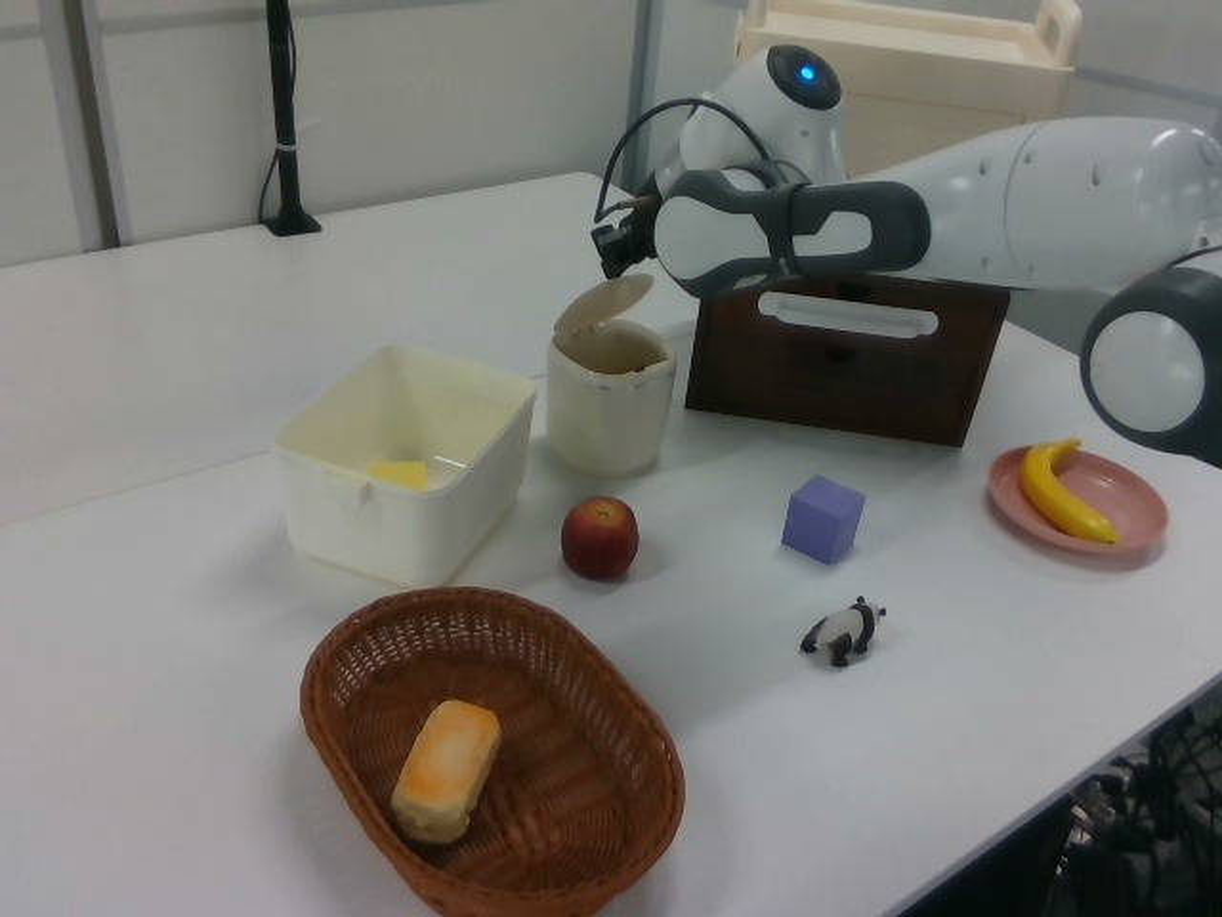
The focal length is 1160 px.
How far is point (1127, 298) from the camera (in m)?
0.65
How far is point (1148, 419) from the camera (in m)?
0.64
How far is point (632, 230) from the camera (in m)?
1.12
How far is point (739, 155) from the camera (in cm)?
97.3
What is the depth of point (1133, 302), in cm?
64.0
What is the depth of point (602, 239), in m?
1.13
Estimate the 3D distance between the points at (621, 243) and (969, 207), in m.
0.49
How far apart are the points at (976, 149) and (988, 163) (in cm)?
1.8
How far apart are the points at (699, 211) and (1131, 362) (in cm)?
36.8
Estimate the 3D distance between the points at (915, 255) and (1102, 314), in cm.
15.7
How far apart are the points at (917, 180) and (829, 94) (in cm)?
19.1
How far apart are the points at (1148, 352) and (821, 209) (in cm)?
26.6
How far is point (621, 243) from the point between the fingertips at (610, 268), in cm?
4.9
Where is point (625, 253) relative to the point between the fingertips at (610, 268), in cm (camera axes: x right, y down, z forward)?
1.6, -0.8, -4.8
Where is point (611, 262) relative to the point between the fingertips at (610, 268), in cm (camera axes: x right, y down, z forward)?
0.2, 0.5, -6.3
